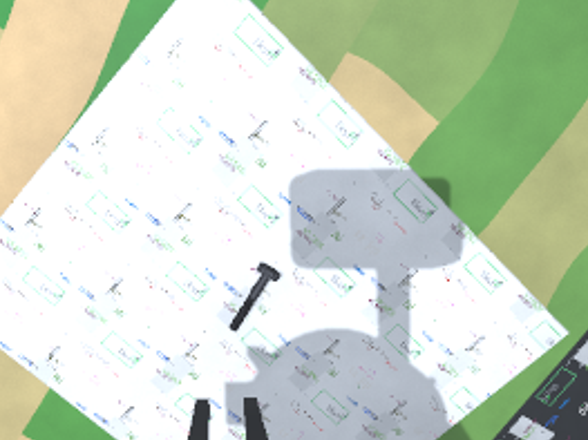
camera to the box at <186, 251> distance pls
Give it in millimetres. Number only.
247
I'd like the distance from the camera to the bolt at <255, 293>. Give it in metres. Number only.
0.247
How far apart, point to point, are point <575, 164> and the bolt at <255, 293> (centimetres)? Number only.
19.7
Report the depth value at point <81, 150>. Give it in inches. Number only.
9.1
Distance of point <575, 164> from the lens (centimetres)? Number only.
32.0
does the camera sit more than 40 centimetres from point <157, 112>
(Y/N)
N.
